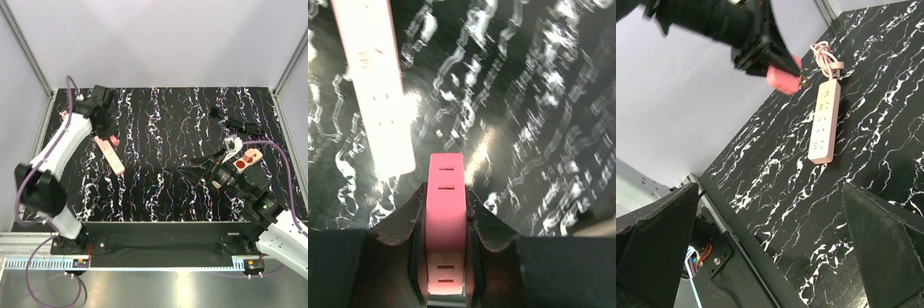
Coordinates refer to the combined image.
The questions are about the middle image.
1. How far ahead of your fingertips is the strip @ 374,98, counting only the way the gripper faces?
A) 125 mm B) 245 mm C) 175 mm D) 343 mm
A)
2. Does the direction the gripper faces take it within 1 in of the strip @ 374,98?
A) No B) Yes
A)
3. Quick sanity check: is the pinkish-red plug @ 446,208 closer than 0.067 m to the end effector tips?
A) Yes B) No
A)
